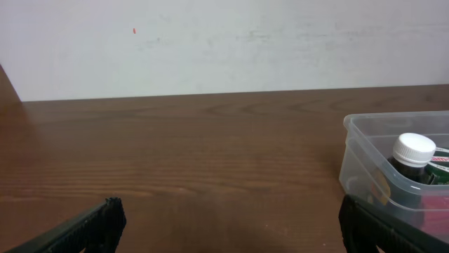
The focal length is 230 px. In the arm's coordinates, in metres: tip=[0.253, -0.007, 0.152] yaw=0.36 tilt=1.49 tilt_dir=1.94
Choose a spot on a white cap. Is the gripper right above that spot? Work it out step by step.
White cap: pixel (414, 148)
Spot straight below the gripper: below the image
Offset right in the image ≈ 0.172 m
Offset up in the image ≈ 0.105 m
Image right, in the arm's axes = (cos(yaw), sin(yaw)) = (cos(0.36), sin(0.36)) = (0.936, 0.352)
Image up, in the arm's axes = (-sin(yaw), cos(yaw)) = (-0.352, 0.936)
Move = offset right · image right + offset up · image up = 0.172 · (0.936, 0.352) + 0.105 · (-0.352, 0.936) = (0.124, 0.159) m
New position = tip + move = (0.253, -0.007) + (0.124, 0.159) = (0.377, 0.152) m
Distance to move = √(0.124² + 0.159²) = 0.202 m
Lined up (within 0.02 m)? 0.202 ≥ 0.02, so no
